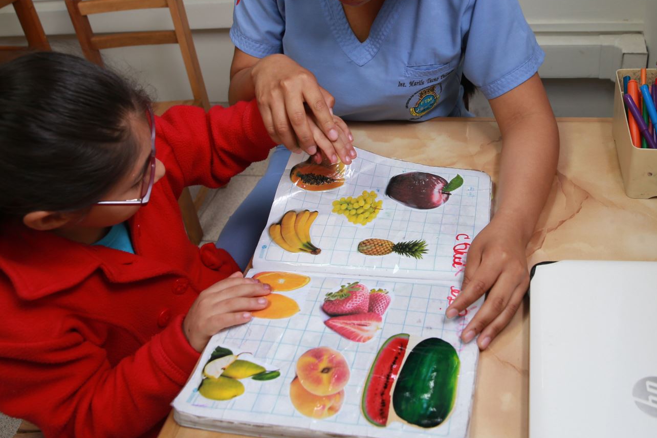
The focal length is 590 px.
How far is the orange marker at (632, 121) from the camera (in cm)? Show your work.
Edges: (632, 79), (636, 146)
True size across the view ≈ 9.0 cm
Apparent size = √((636 - 632)² + (146 - 79)²) = 67 px
Distance = focal length · true size / apparent size = 590 · 9.0 / 67 = 79.3 cm
